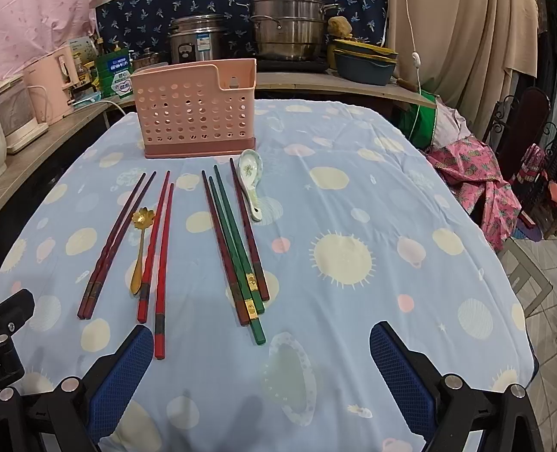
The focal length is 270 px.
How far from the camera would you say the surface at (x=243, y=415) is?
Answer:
148 mm
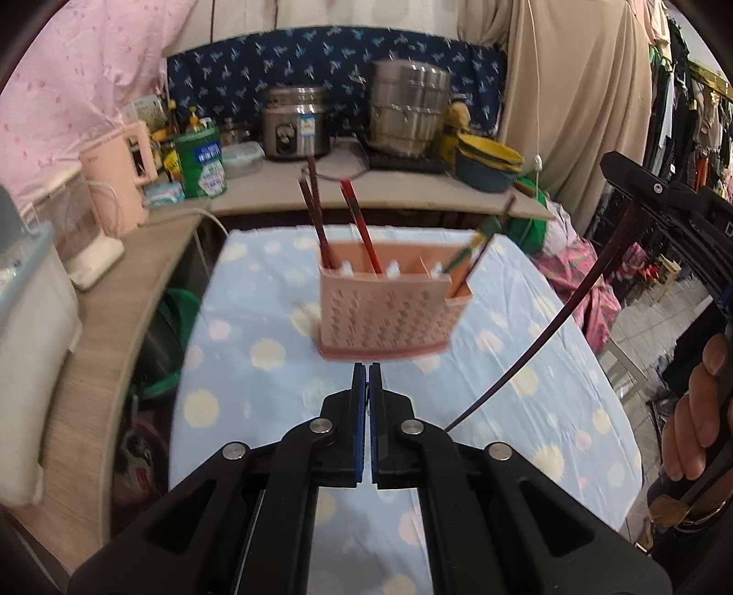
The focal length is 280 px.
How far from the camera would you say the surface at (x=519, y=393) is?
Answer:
347 mm
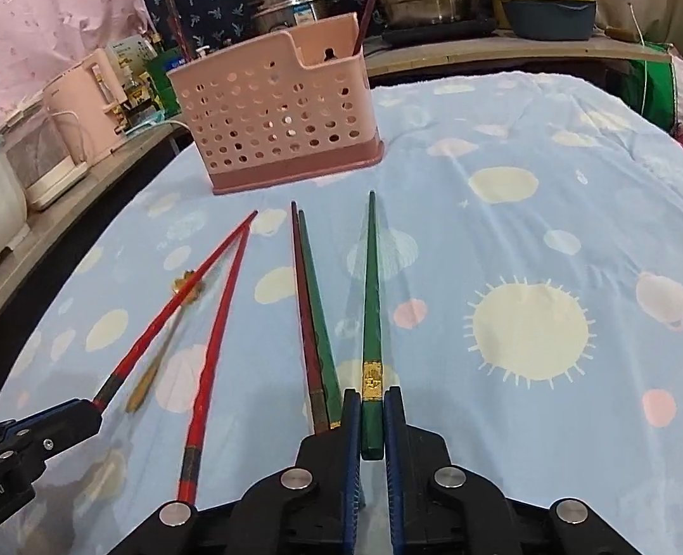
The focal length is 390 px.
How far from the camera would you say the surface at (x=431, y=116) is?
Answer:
428 mm
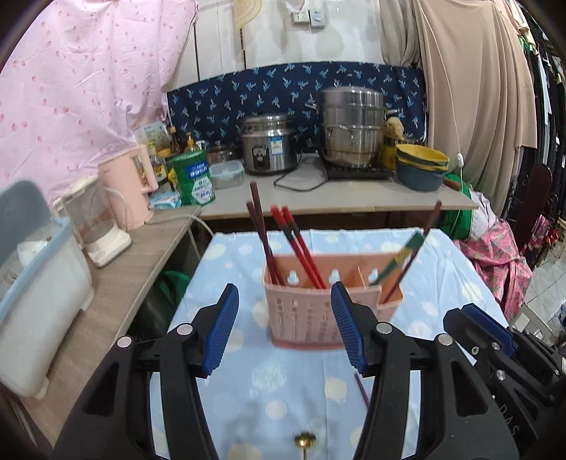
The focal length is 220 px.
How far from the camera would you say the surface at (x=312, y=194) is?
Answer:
735 mm
